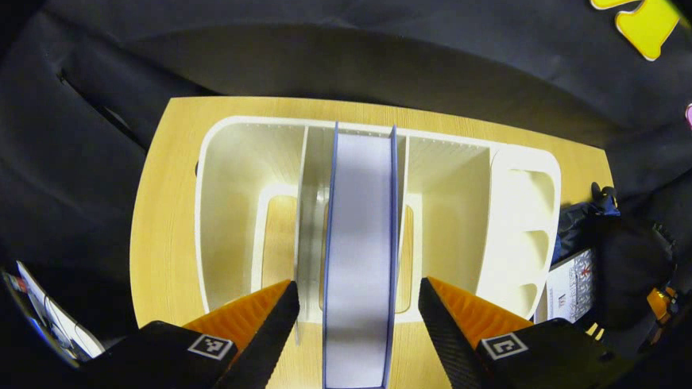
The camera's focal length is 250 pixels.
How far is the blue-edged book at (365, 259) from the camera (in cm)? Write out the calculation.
Actual size ~ 3.1 cm
Opposite edges: (325, 257), (396, 261)
Apparent size = sqrt((396 - 325)**2 + (261 - 257)**2) = 71 px
Depth = focal length * actual size / apparent size = 250 * 3.1 / 71 = 10.9 cm
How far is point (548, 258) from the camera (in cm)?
20.3
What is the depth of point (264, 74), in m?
0.324
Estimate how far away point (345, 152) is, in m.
0.120
